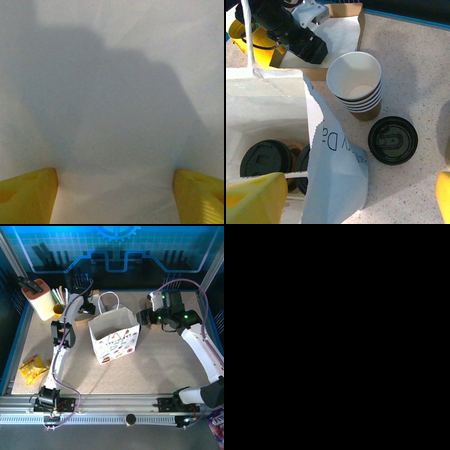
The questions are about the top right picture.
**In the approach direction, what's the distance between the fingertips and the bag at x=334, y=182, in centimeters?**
6.4

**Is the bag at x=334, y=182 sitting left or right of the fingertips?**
left

